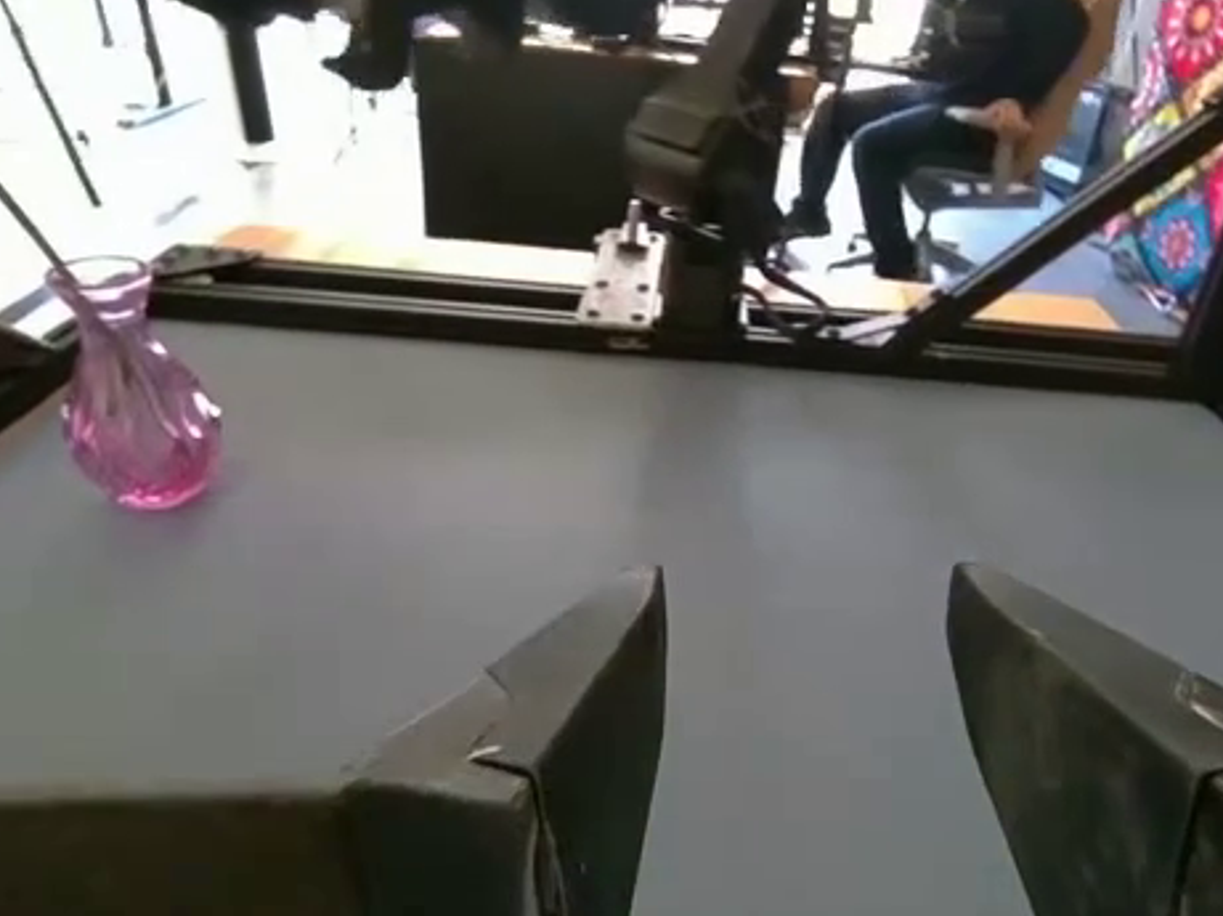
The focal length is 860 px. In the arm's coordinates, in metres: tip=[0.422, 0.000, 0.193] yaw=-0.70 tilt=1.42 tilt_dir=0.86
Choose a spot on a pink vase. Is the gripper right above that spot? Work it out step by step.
Pink vase: pixel (141, 412)
Where the gripper would land: below the picture
Offset right in the picture ≈ -0.262 m
Offset up in the picture ≈ 0.252 m
Picture right, in the arm's axes = (cos(yaw), sin(yaw)) = (cos(-0.70), sin(-0.70)) = (0.765, -0.644)
Picture up, in the arm's axes = (-sin(yaw), cos(yaw)) = (0.644, 0.765)
Move = offset right × picture right + offset up × picture up = -0.262 × (0.765, -0.644) + 0.252 × (0.644, 0.765) = (-0.038, 0.362) m
Goal = tip + move = (0.422, 0.000) + (-0.038, 0.362) = (0.384, 0.362) m
Distance to move = √((-0.038)² + 0.362²) = 0.364 m
Lined up (within 0.02 m)? 0.364 ≥ 0.02, so no
